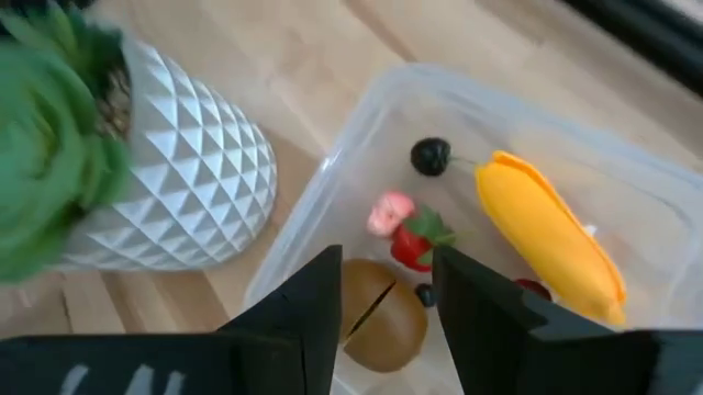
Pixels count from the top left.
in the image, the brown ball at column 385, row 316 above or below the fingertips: below
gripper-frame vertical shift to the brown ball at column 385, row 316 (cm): 6.8 down
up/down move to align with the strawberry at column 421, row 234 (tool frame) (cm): 3.4 down
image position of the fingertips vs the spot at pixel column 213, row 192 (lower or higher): lower
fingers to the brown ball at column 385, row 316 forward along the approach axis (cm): 5.7
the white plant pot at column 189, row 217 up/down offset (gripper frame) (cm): 2.1 down
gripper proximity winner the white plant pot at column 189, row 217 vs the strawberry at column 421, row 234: strawberry
